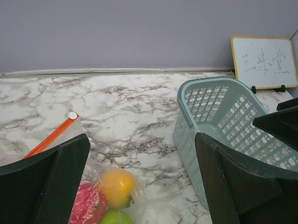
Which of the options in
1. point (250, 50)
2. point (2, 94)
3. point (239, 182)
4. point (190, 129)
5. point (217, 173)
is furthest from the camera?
point (250, 50)

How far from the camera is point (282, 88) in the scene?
71.8cm

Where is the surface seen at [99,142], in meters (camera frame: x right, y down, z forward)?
(-0.138, 0.074, 0.491)

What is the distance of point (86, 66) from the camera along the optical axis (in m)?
0.67

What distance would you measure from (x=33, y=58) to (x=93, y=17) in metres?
0.25

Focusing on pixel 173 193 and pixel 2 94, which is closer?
pixel 173 193

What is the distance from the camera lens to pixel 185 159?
44.4 centimetres

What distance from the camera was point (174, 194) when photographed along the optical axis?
17.03 inches

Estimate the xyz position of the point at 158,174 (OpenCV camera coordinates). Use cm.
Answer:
(1.8, 15.0, 45.9)

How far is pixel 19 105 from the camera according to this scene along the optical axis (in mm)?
528

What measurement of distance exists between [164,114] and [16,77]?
0.51 meters

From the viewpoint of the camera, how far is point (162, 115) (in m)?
0.58

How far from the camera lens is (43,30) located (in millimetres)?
539

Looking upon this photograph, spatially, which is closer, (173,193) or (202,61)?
(173,193)

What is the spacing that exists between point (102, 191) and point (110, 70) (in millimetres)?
462

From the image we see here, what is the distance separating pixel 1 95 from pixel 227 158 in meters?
0.67

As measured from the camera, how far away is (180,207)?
1.370ft
